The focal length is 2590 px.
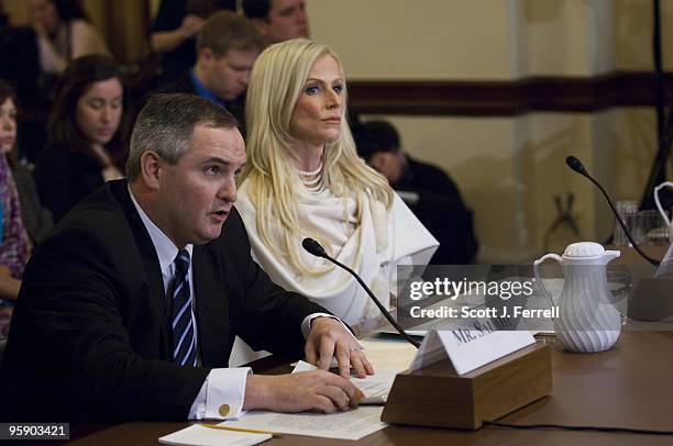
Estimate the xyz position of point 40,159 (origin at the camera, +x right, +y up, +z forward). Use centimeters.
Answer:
(-108, 23, 947)

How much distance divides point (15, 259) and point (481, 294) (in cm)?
399

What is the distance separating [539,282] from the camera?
5.07m

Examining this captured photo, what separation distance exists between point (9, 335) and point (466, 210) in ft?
26.0

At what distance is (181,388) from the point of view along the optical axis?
4426 mm

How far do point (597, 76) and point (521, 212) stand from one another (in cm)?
85

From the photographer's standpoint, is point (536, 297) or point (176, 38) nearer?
point (536, 297)

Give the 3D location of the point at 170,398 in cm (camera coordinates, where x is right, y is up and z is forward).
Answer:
(-28, -30, 441)

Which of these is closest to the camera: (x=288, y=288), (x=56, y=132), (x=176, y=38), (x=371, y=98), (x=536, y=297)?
(x=536, y=297)

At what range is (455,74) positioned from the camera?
13.6 meters

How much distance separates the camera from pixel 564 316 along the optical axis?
5047 mm

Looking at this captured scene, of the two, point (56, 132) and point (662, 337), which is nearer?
point (662, 337)

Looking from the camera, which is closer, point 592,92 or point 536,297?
point 536,297

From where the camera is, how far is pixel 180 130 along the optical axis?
521 centimetres

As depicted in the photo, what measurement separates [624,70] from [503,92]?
69 centimetres

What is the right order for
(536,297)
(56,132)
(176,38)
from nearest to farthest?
(536,297) → (56,132) → (176,38)

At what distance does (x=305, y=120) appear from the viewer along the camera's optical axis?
738 cm

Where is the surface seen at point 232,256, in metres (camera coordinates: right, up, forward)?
(-0.23, -0.07, 5.76)

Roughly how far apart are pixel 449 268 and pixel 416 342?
19cm

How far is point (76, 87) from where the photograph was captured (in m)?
9.78

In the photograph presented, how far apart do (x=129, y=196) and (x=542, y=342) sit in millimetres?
947

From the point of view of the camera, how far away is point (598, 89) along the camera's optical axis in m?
13.5

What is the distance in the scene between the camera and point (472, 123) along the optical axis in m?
13.7
